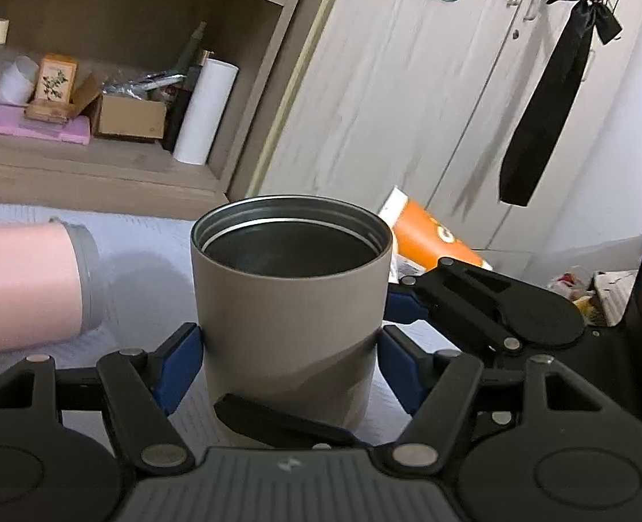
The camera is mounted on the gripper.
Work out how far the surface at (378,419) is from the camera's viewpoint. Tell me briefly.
About 9.9 inches from the camera.
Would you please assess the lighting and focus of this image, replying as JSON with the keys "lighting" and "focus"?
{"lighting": "adequate indoor light with some soft shadows", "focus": "mostly clear"}
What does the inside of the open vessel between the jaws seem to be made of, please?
Bare metal, likely stainless steel
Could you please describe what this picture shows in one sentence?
A black gripper with blue pads holds a taupe tumbler above a white-covered surface, with a pink cylindrical container lying to the left and a shelf and pale cabinet doors behind.
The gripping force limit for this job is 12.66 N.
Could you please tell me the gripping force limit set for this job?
The gripping force limit is 12.66 N.
